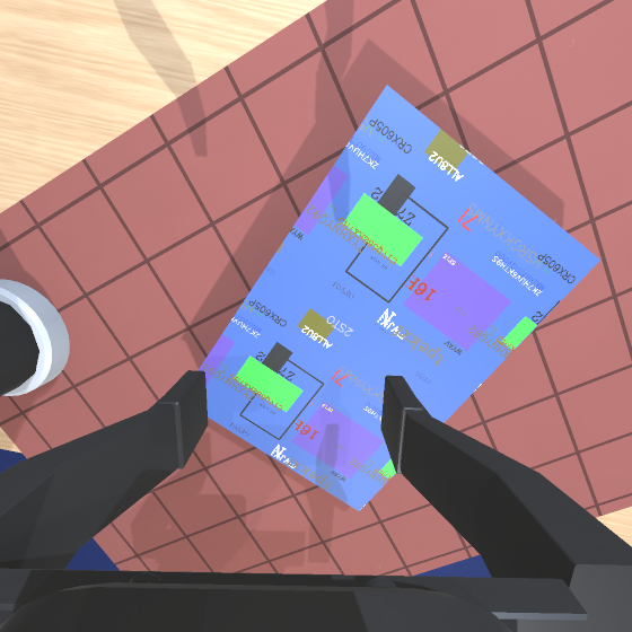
Q1. From this vantage point, how far off is the book @ x=385, y=300?
a) 20.4 cm b) 13.1 cm
A1. a

Q2. Which is nearer to the camera, would you say: the spot at x=474, y=151 or the spot at x=89, y=356?
a) the spot at x=89, y=356 b) the spot at x=474, y=151
A2. b

Q3. Work out how far the spot at x=216, y=56 is from the camera's viewpoint.
a) 20.4 cm b) 8.8 cm c) 13.4 cm d) 31.1 cm
A3. a

Q4. Work out whether the spot at x=384, y=217 or the spot at x=130, y=535 is the more distant one.
a) the spot at x=130, y=535 b) the spot at x=384, y=217
A4. a

Q5. Camera distance of the spot at x=335, y=52?
a) 35.9 cm b) 115.4 cm c) 20.0 cm d) 64.3 cm
A5. c

Q6. Quick one: depth of the spot at x=529, y=103?
a) 20.2 cm b) 12.7 cm c) 50.8 cm d) 32.0 cm
A6. a

Q7. Can you estimate how far the book @ x=385, y=300 is from the spot at x=474, y=151?
a) 11.3 cm b) 22.9 cm c) 46.1 cm
A7. a

